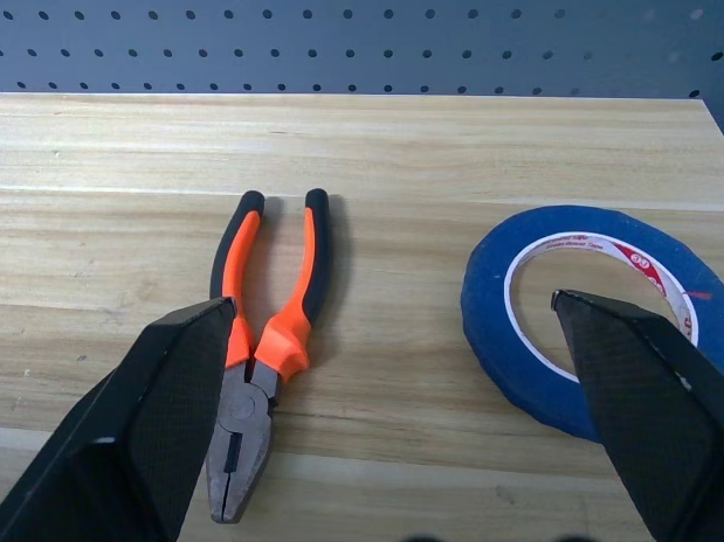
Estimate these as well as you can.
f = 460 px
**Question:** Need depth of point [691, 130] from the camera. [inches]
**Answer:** 10.9 inches

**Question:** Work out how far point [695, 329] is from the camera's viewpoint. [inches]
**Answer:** 7.3 inches

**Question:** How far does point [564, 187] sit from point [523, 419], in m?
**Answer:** 0.136 meters

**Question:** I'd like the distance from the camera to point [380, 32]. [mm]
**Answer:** 272 millimeters

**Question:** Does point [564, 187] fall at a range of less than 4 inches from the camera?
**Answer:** no

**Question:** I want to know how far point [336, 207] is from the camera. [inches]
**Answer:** 9.6 inches

